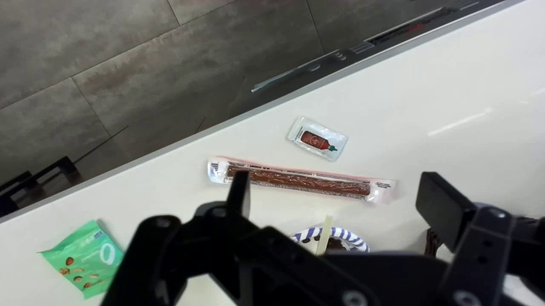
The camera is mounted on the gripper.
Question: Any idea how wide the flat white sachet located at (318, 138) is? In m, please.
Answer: about 0.038 meters

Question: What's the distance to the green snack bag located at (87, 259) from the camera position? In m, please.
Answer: about 0.428 meters

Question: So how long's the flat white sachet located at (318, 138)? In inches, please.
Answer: about 2.9 inches

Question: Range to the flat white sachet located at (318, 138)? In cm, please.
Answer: about 40.5 centimeters

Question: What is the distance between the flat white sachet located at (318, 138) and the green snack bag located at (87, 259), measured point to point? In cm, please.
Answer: about 35.6 centimeters

